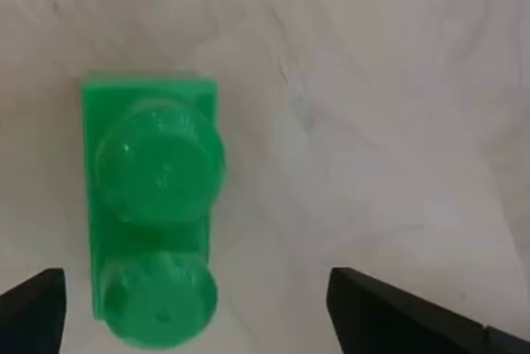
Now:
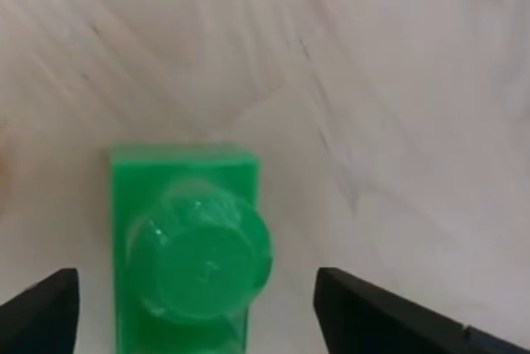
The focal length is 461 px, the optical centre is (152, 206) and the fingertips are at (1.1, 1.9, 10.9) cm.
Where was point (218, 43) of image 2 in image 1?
out of view
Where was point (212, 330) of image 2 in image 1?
[174, 233]
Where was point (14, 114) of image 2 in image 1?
out of view
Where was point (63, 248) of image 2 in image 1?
[39, 172]
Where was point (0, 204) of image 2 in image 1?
out of view
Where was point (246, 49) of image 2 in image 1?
out of view
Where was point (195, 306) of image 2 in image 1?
[157, 209]
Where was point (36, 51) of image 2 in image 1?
out of view
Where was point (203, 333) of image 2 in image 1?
[166, 235]
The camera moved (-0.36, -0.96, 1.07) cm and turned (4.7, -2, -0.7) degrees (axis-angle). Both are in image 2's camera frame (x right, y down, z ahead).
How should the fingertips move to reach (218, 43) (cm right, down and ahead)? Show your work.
Same point in image 1: out of view, so can't triangulate
Depth ≈ 10.6 cm
Right of the camera = (x - centre x) · depth / focal length = (218 - 152) · 10.6 / 461 = 1.5 cm
Down from the camera = (y - centre y) · depth / focal length = (43 - 206) · 10.6 / 461 = -3.7 cm
Offset = (right, down, depth) - fingertips = (1.5, -3.7, 10.6) - (1.1, 1.9, 10.9) = (0.4, -5.6, -0.3) cm
Would closing now pinch that exact spot? no
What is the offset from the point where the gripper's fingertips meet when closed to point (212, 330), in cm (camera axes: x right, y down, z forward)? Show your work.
Same point in image 1: (174, 233)
Lens distortion: small
Corrected for the turn = (174, 233) rotated by (-4.7, 2, 0.7) degrees = (190, 272)
Shift in y = 272 - 330 = -58 px
Pixels from centre = 272 - 206 = 66 px
Depth = (focal length · move down - pixels from centre · move ahead) / shift = (461 · (-0.96) - 66 · 1.07) / (-58) = (-442.56 - 70.62) / (-58) = -513.18 / (-58) = 8.8 cm
Right of the camera = (x - centre x) · depth / focal length = (212 - 152) · 8.8 / 461 = 1.1 cm
Down from the camera = (y - centre y) · depth / focal length = (330 - 206) · 8.8 / 461 = 2.4 cm
Offset = (right, down, depth) - fingertips = (1.1, 2.4, 8.8) - (1.1, 1.9, 10.9) = (0.0, 0.5, -2.1) cm
Would closing now pinch that exact spot? yes
